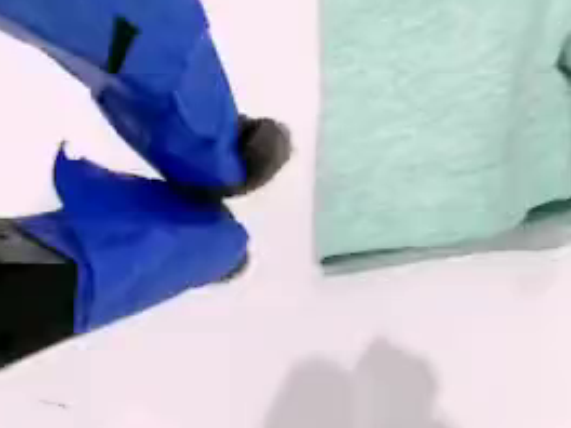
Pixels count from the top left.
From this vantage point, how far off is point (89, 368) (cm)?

23.1

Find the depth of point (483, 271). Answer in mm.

179

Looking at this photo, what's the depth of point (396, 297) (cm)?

18.8

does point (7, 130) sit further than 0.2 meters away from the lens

yes

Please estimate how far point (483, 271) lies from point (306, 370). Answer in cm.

4.5

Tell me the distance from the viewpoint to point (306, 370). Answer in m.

0.194

